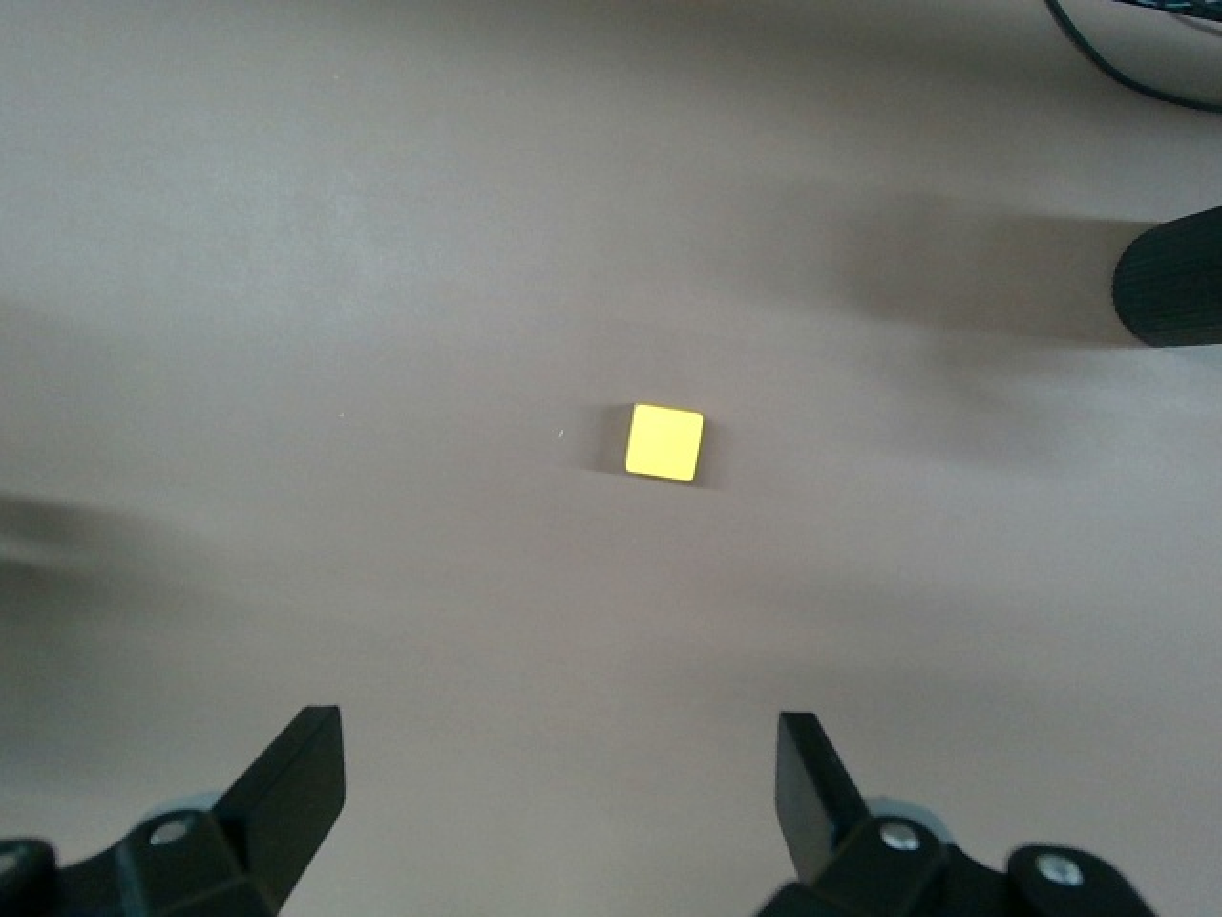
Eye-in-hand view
What's the grasp width for the yellow block?
a) 0.026 m
b) 0.051 m
b)
what depth is the yellow block at
a) 0.135 m
b) 0.269 m
c) 0.537 m
d) 1.070 m
c)
